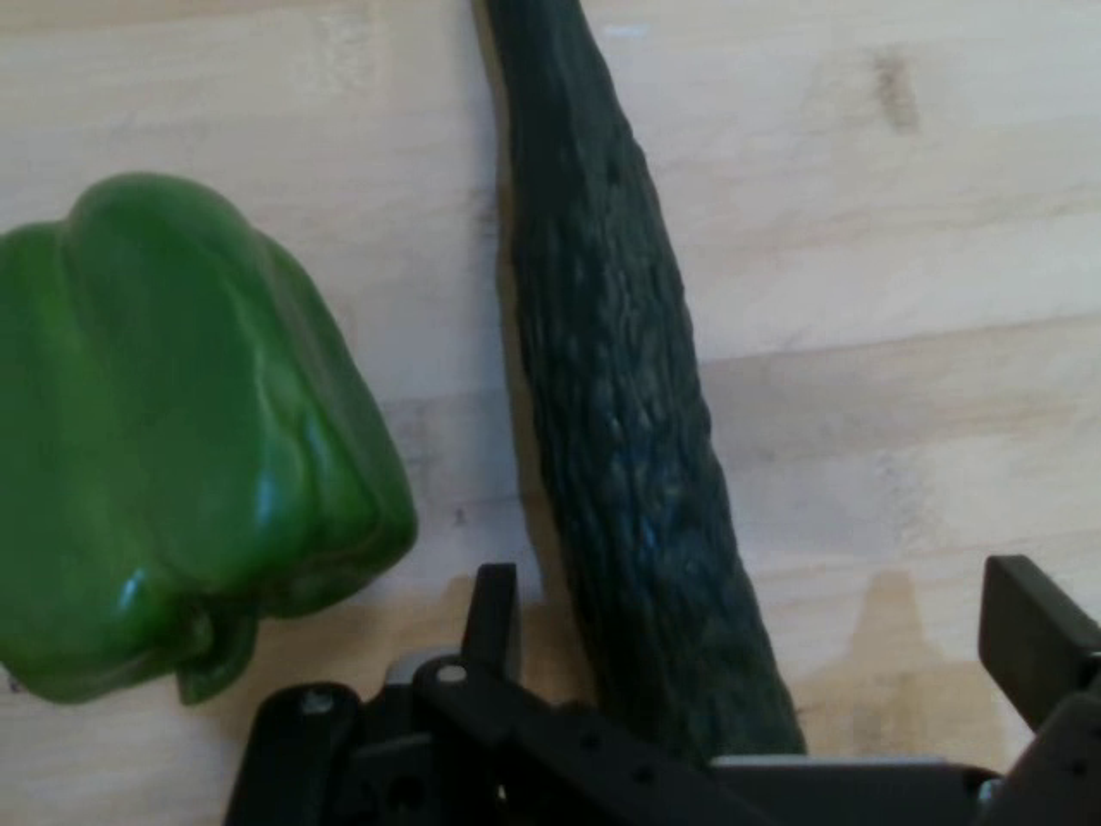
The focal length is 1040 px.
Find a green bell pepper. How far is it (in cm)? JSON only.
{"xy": [203, 482], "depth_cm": 15.7}
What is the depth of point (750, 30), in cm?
24.7
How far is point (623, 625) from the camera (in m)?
0.186
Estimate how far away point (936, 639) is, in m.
0.220
